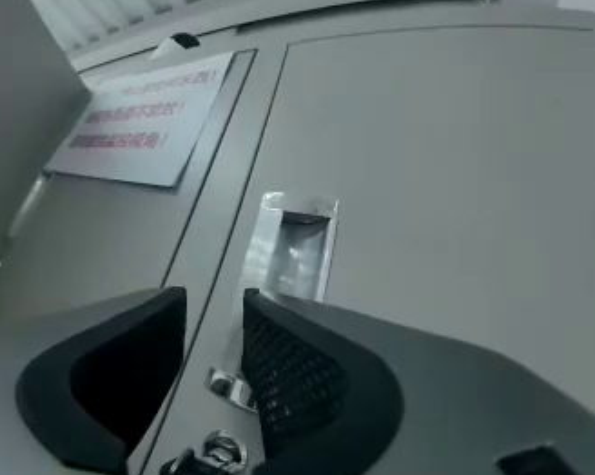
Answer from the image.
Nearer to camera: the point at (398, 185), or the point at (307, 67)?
the point at (398, 185)
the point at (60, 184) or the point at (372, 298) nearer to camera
the point at (372, 298)
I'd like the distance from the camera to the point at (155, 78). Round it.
~0.23m
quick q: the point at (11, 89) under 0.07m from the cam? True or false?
false
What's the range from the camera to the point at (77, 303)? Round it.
~0.15m
